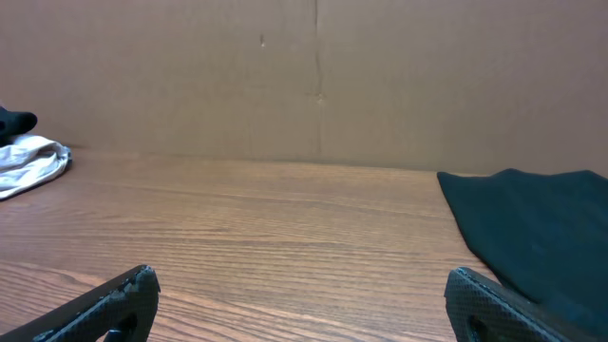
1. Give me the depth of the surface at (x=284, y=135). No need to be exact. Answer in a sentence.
It's 64 cm away.
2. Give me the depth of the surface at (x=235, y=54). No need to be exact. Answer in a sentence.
It's 59 cm away.
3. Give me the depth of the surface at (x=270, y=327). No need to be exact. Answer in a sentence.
It's 30 cm away.
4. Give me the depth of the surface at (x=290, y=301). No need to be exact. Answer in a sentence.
It's 32 cm away.
